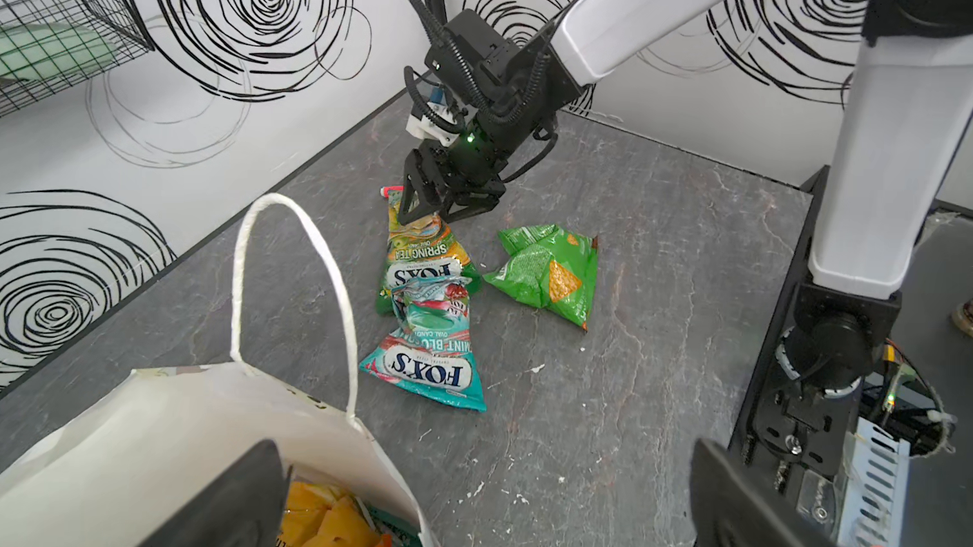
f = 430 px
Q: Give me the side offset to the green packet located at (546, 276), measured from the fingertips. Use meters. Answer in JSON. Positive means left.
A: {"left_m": -0.066}
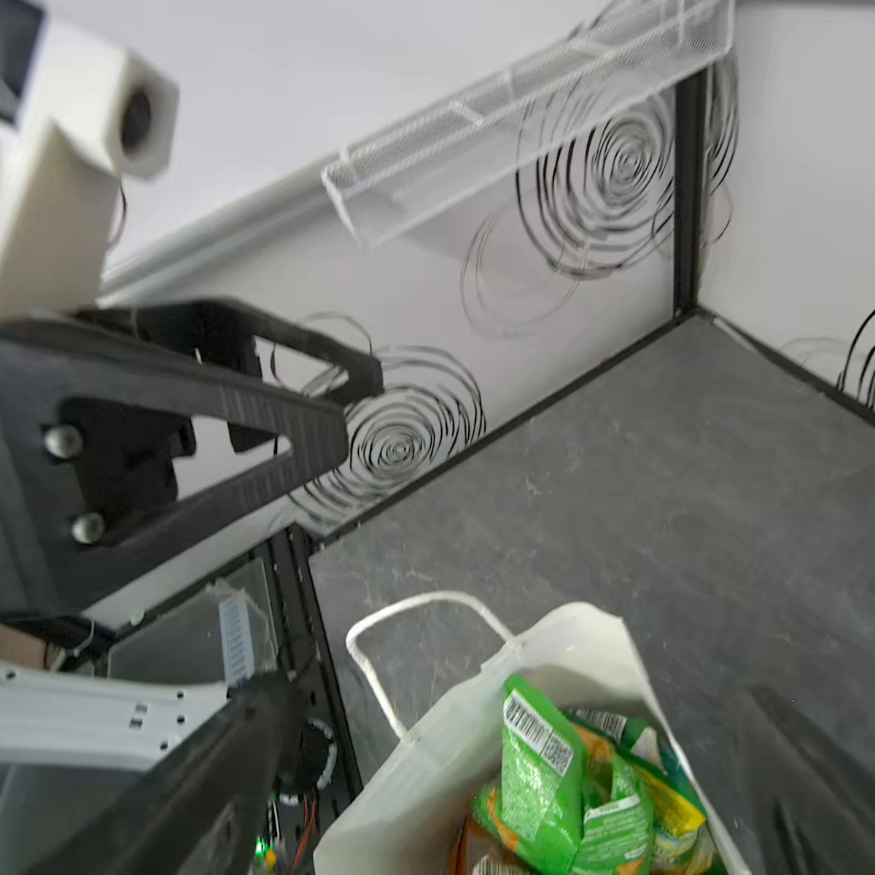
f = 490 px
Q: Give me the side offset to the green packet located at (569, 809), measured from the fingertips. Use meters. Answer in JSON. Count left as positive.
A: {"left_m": -0.035}
